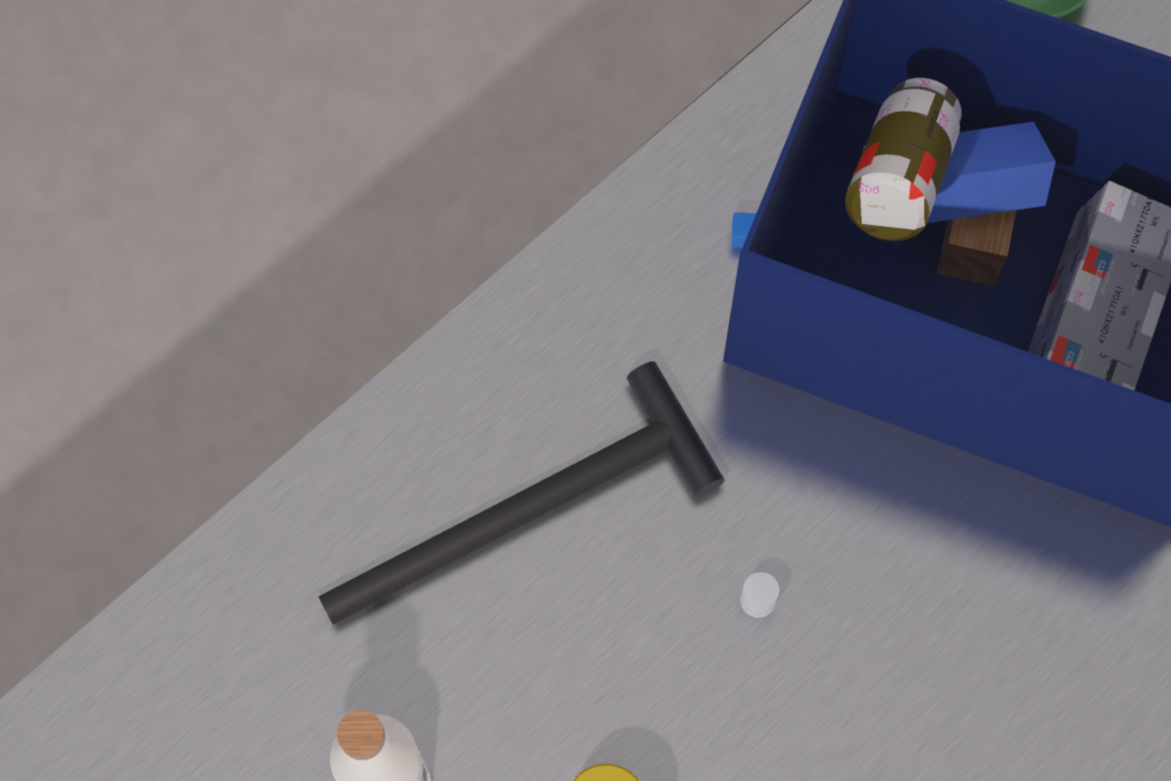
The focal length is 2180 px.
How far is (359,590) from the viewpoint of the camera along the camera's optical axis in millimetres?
1650

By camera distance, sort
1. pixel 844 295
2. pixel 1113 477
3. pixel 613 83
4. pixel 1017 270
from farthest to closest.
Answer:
pixel 613 83, pixel 1017 270, pixel 1113 477, pixel 844 295

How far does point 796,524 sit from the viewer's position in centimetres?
169.2

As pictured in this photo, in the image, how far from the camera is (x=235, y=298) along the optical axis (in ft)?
8.15

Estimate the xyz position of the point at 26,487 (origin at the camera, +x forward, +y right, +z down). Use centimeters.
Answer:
(241.0, -61.7, 10.8)

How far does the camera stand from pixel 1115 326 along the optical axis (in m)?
1.66

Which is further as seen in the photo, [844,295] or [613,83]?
[613,83]

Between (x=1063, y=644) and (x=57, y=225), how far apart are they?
1351 mm

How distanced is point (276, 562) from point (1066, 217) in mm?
692

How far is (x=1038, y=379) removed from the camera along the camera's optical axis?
1527 millimetres

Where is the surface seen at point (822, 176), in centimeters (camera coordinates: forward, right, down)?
(178.6, 19.4, -17.6)

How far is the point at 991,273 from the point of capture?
1.73 metres

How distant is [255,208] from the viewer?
2.52 m

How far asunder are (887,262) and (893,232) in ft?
0.60

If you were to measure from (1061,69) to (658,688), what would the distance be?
557 millimetres

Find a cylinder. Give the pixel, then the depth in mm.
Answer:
(759, 594), 1639 mm

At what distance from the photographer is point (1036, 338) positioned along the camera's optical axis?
5.621 ft

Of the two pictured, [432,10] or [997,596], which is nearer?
[997,596]

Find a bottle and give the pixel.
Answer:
(375,750)
